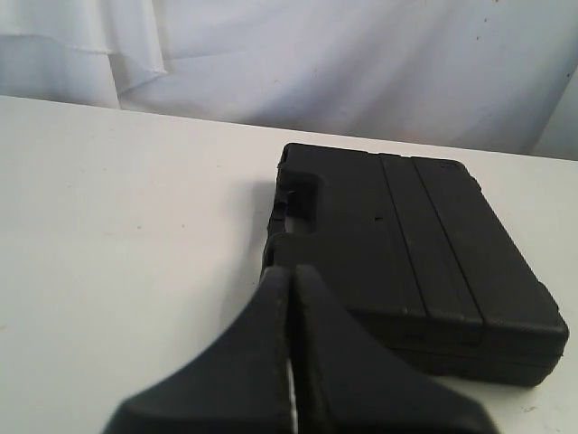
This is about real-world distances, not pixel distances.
Euclidean the point at (301, 219)–the point at (145, 293) - 7 in
the point at (301, 219) z-depth - 19 in
the point at (59, 37) depth from viewpoint - 29 in
